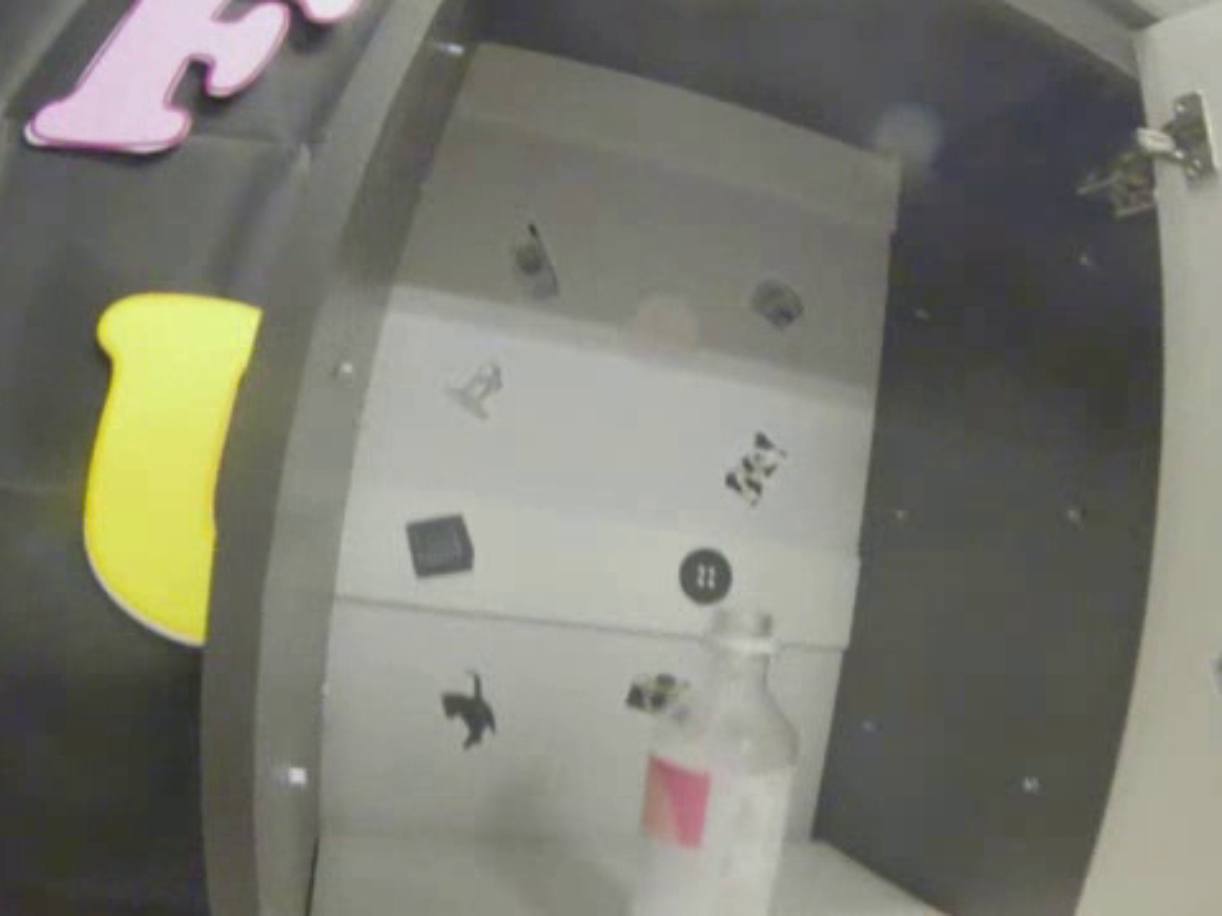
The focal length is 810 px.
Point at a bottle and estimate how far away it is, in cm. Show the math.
Position in the image: (715, 845)
Edges: (645, 805), (790, 823)
Span in the image = √((790 − 645)² + (823 − 805)²) = 146 px
Actual span ≈ 6.1 cm
Distance = focal length × actual span / span in the image = 810 × 6.1 / 146 = 33.8 cm
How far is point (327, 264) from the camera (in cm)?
18.6
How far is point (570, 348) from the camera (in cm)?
53.3
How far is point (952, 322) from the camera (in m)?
0.548
